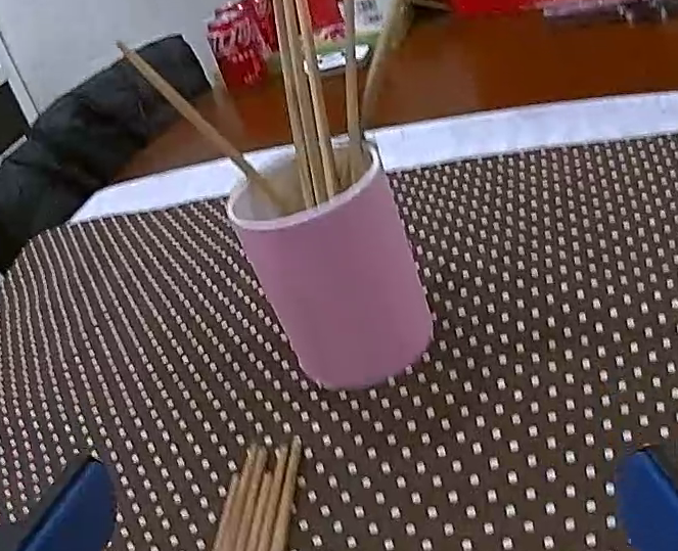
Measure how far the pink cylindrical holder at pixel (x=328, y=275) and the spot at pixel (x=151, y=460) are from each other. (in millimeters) About 155 millimeters
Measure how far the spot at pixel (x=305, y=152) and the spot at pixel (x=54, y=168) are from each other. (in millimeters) About 583 millimeters
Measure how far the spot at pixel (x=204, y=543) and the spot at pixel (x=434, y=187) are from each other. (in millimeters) About 309 millimeters
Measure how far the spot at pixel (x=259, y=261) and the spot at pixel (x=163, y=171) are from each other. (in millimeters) About 456 millimeters
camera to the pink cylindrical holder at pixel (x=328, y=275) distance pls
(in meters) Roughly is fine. About 0.30 meters
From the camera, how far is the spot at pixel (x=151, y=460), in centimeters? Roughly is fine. About 34 centimeters
